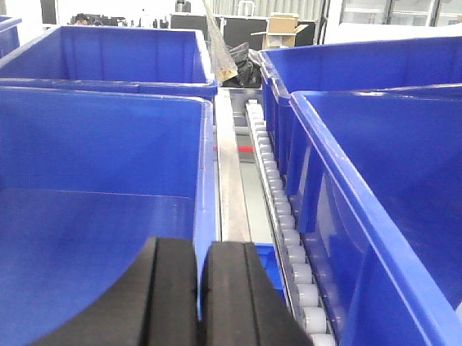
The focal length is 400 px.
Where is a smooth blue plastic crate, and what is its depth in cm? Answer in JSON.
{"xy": [80, 57], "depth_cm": 100.1}
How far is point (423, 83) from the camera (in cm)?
91.9
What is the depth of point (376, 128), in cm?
60.3
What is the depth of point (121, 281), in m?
0.095
